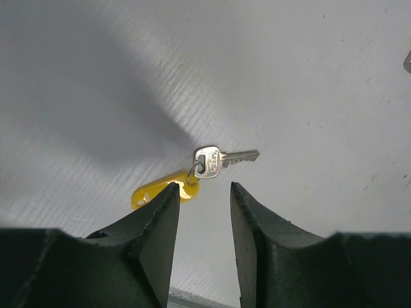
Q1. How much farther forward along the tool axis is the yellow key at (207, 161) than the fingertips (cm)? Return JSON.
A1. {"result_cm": 3.1}

